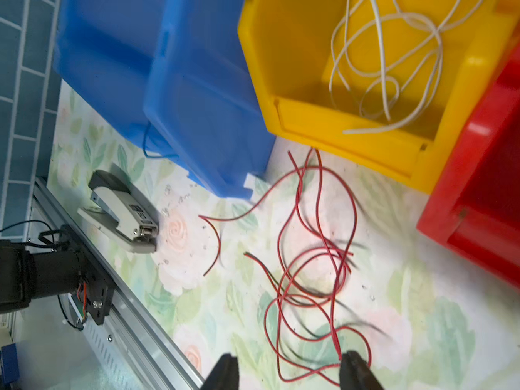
(1) To spot the stapler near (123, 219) near the end of an edge-to-edge sweep of the photo, should the sweep begin at the left or right edge?
Solution: Right.
(2) Which side of the stapler would you tap to send it away from the middle of the picture, right or left?
Solution: Right.
